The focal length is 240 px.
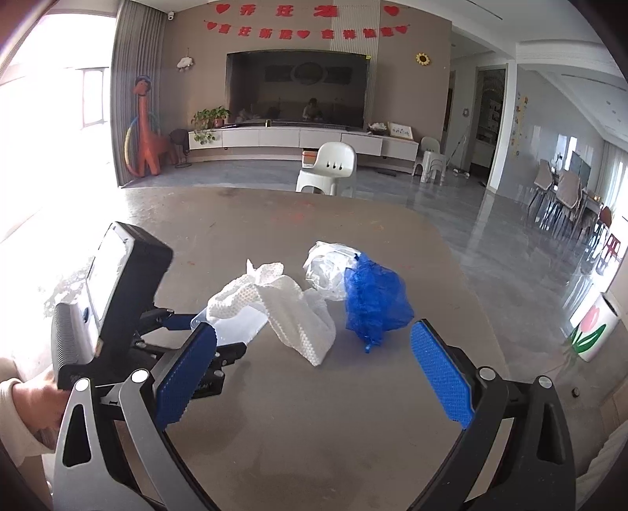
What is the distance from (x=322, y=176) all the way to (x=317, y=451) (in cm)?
134.9

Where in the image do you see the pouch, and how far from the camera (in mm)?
[375, 301], 235 mm

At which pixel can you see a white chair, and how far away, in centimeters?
(333, 164), 150.0 centimeters

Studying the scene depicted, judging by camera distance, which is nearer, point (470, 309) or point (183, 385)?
point (183, 385)

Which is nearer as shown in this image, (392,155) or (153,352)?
(153,352)

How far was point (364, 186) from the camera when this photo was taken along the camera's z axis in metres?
2.139

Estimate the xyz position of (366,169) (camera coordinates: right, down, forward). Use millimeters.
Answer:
(604, -1034, 2639)

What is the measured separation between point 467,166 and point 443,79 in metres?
1.991

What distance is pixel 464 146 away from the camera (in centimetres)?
338.7

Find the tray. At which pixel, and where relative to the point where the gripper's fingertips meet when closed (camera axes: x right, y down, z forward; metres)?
[236,326], offset (-0.087, 0.038, 0.117)

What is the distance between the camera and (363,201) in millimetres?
608

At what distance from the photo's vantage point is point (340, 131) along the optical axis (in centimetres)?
234.4

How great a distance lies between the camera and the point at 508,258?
1.268 meters

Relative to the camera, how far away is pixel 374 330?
0.779ft

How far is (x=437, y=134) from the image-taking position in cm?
246.9

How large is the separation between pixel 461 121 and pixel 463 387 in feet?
15.895

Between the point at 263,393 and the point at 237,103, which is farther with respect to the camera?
the point at 237,103

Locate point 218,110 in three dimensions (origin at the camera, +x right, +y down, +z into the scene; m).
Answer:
(-1.103, -1.699, 2.240)

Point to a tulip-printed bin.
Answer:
[592,329]

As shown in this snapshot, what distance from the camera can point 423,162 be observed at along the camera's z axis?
2.485m

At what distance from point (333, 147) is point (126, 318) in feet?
5.120

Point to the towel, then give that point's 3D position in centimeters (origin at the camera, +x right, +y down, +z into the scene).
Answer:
(282,310), at (-3.3, 5.3, 23.9)
